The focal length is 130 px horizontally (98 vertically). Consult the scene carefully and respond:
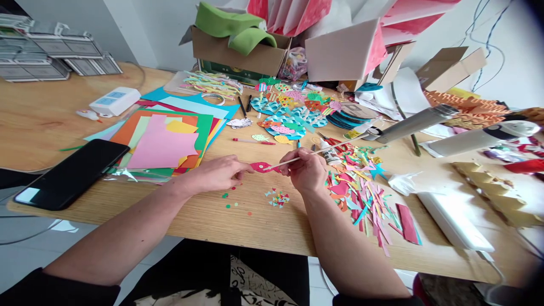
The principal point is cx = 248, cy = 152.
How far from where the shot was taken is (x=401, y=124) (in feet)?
1.46

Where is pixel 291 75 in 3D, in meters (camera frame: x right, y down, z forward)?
(0.195, -0.460, 0.601)

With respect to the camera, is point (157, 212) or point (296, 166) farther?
point (296, 166)

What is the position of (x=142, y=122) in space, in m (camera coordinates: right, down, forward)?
(-0.277, -0.105, 0.348)

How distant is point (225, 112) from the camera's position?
0.43 metres

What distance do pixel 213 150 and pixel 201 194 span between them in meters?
0.14

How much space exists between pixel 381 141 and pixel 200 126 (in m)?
0.65

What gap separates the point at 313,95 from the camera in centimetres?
45.5

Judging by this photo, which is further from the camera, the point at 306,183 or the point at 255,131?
the point at 255,131

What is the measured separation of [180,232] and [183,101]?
455mm

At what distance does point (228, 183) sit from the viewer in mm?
231

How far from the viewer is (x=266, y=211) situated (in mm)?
271

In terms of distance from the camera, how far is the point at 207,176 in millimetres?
204

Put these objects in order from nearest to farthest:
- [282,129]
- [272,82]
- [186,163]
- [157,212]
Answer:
1. [157,212]
2. [186,163]
3. [282,129]
4. [272,82]

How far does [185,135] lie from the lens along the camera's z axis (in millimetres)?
343

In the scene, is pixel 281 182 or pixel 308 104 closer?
pixel 281 182

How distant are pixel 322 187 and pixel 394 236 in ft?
0.83

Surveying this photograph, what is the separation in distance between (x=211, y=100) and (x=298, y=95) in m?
0.30

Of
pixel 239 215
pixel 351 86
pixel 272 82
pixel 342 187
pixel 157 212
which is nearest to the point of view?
pixel 157 212

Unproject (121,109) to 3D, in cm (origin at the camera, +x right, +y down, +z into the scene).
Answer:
(-34.5, -15.4, 36.0)

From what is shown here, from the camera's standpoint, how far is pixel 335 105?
467 millimetres

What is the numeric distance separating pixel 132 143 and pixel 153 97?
0.761 feet

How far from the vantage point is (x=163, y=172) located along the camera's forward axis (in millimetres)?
273
